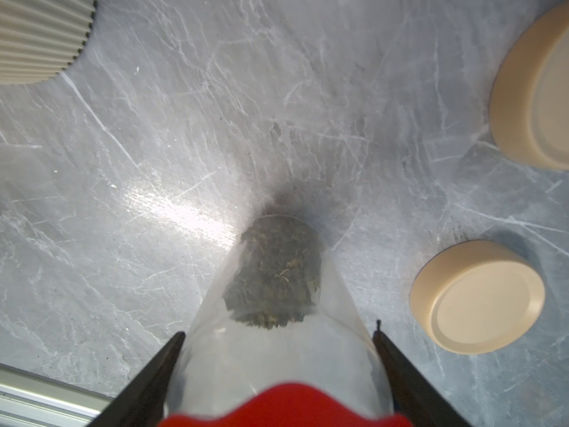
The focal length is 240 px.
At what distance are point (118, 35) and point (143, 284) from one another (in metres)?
0.154

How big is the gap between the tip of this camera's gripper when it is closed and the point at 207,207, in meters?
0.099

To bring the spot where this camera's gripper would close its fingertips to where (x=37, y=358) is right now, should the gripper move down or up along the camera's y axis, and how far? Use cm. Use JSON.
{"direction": "down", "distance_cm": 7.3}

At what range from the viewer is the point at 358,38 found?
0.129 meters

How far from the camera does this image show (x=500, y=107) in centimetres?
13.6

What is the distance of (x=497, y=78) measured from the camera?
0.136 meters

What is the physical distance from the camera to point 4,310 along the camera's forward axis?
0.630 feet

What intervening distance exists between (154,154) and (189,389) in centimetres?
13.0

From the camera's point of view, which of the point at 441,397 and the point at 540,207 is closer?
the point at 441,397

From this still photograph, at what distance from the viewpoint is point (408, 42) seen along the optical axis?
130 millimetres

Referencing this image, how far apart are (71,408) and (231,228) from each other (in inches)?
10.03

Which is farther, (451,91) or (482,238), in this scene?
(482,238)

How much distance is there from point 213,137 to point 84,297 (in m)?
0.162

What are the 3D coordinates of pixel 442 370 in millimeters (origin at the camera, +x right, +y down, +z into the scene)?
(146, 135, 227)

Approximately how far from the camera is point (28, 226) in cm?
16.5

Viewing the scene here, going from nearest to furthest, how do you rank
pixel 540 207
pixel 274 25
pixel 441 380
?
pixel 274 25 → pixel 540 207 → pixel 441 380

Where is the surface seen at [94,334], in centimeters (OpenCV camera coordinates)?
(-16.3, 9.6, 20.3)

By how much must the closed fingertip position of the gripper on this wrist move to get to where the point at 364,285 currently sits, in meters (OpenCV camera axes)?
(0.063, 0.004, 0.093)

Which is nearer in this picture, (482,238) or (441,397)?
(441,397)

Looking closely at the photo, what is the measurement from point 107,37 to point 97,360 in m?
0.242

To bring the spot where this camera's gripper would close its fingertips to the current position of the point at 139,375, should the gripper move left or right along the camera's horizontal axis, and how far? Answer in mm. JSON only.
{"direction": "left", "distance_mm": 42}

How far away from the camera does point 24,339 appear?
20.4cm

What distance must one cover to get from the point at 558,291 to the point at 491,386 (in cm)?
10.7

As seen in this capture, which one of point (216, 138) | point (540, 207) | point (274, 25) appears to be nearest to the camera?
point (274, 25)

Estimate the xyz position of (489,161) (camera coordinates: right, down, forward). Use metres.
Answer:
(0.131, -0.031, 0.155)

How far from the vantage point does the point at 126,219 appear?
0.540 feet

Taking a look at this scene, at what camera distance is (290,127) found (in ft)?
0.475
